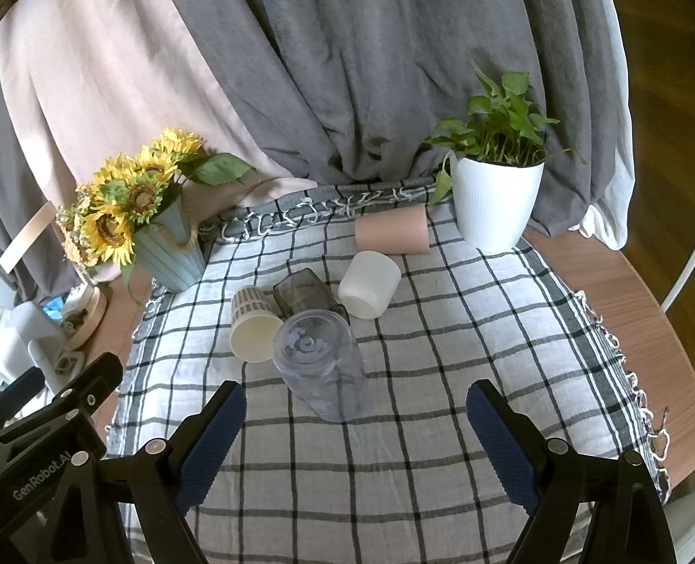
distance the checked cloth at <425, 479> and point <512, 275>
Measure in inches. 12 inches.
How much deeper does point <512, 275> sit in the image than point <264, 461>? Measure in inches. 5 inches.
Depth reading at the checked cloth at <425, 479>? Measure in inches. 9 inches.
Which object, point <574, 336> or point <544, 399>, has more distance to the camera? Point <574, 336>.
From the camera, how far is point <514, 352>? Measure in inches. 12 inches.
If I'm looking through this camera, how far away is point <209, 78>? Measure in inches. 17 inches.
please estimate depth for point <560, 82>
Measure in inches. 11 inches.
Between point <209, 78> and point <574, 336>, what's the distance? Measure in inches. 28 inches.
